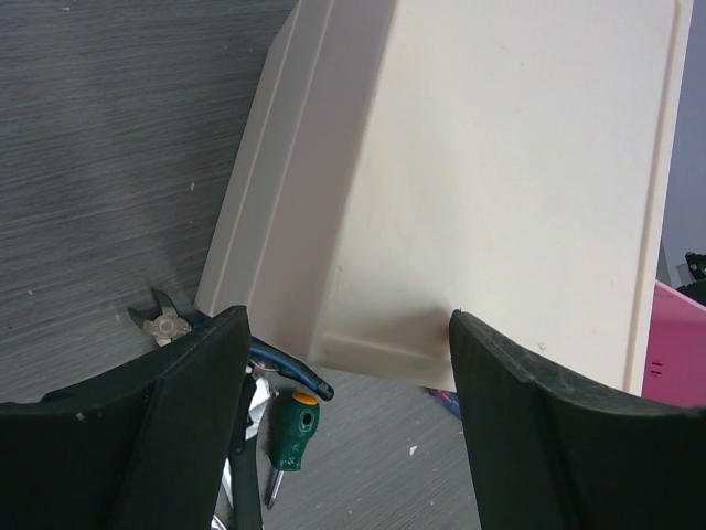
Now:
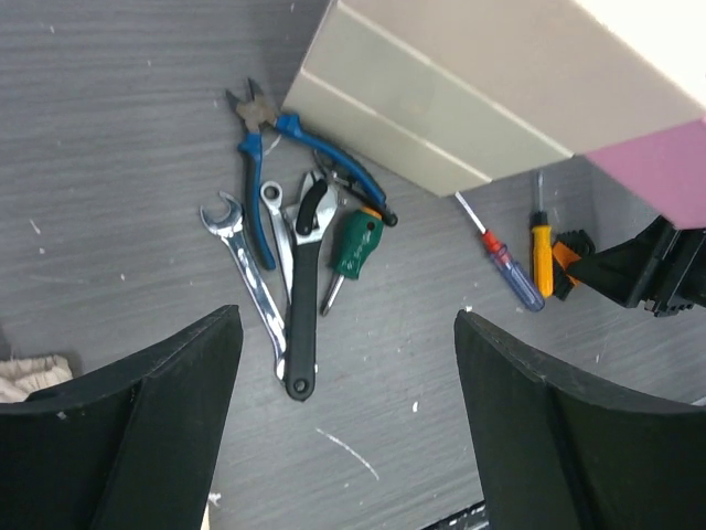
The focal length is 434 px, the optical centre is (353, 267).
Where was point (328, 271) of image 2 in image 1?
[267, 459]
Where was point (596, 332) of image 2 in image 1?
hidden
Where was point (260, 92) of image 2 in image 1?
[168, 301]
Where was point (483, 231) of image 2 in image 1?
hidden
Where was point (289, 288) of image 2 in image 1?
[229, 492]
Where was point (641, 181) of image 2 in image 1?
hidden
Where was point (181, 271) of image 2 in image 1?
hidden
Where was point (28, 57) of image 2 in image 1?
out of view
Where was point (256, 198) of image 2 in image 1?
hidden
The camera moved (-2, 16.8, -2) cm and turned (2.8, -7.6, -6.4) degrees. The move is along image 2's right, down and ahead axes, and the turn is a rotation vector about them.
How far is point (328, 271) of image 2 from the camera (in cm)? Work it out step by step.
Match in image 1: (267, 459)
Lens distortion: small
Without the rotation = (267, 459) rotated by (-2.8, 7.6, 6.4) degrees = (302, 473)
Parallax in y = 473 - 271 = 202 px
Pixels from centre = 473 - 267 = 206 px
Depth = (focal length * move down - pixels from centre * move ahead) / parallax = (434 * 16.8 - 206 * (-2)) / 202 = (7291.2 - (-412)) / 202 = 7703.2 / 202 = 38.1 cm
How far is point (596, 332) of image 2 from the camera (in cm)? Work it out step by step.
Match in image 1: hidden, so can't triangulate
Depth: about 48.9 cm
